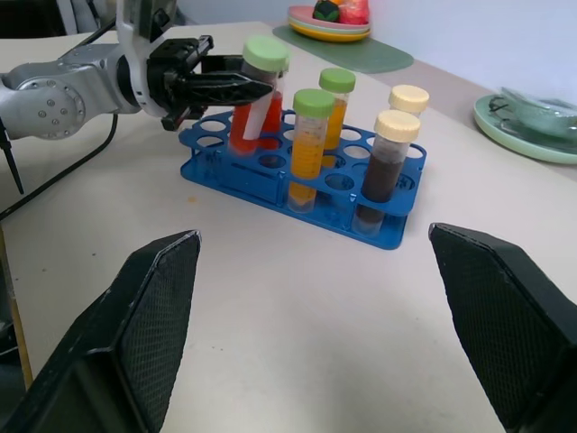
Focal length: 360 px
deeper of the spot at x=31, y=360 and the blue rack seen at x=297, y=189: the blue rack seen at x=297, y=189
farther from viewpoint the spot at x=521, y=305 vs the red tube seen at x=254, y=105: the red tube seen at x=254, y=105
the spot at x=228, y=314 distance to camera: 27.2 cm
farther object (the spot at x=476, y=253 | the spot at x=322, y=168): the spot at x=322, y=168
